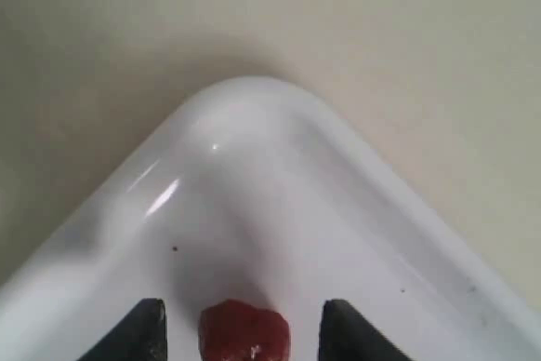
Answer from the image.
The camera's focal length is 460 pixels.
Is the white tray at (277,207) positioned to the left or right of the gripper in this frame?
Right
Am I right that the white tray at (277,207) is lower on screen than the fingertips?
No
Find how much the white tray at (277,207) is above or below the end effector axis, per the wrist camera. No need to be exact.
1 inch up
